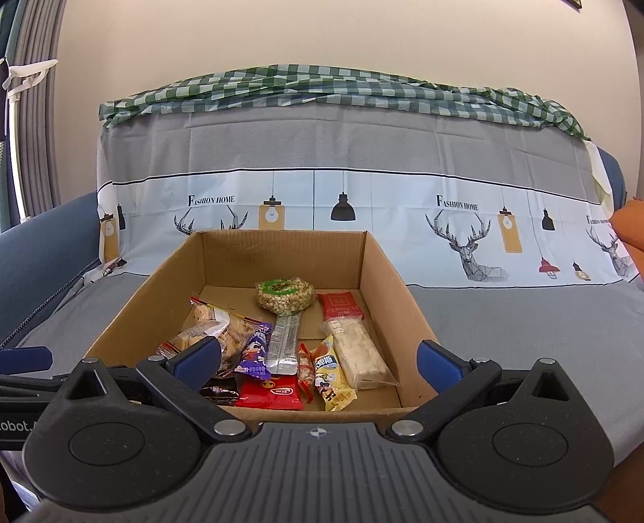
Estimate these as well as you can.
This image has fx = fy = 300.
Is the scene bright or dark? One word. Bright
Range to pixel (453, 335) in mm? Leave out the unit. 420
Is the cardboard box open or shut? The cardboard box is open at the top.
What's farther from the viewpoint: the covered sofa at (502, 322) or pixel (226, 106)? pixel (226, 106)
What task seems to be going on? The gripper seems to be picking up or packing snack packets in a container.
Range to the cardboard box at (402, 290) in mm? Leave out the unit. 299
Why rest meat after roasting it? Resting lets the juices settle so the meat stays moist when cut.
